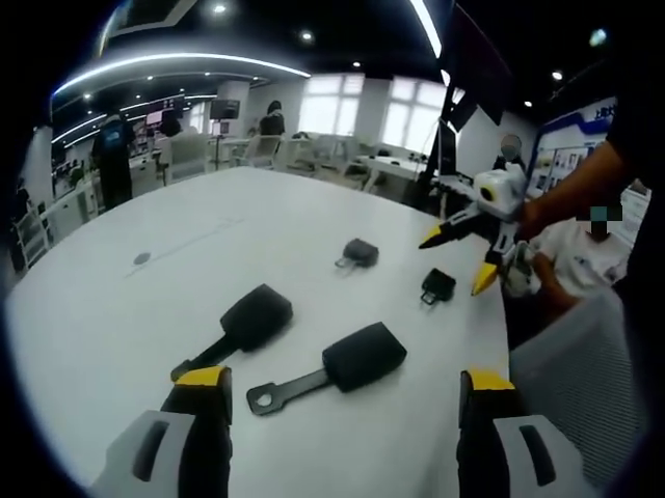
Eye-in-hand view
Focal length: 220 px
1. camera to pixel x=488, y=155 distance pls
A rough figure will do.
273 cm
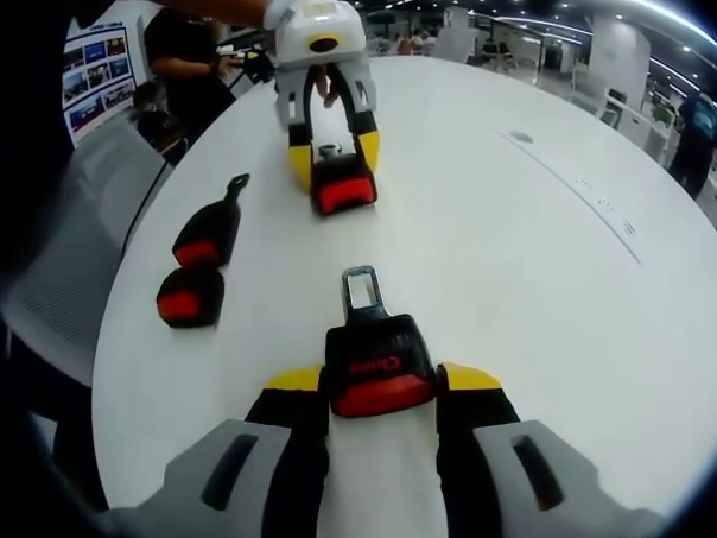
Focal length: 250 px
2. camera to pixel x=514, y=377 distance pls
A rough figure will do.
11 cm
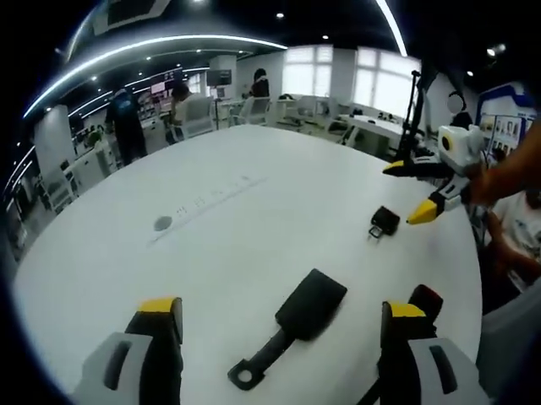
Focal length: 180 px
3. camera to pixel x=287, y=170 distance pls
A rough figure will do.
46 cm
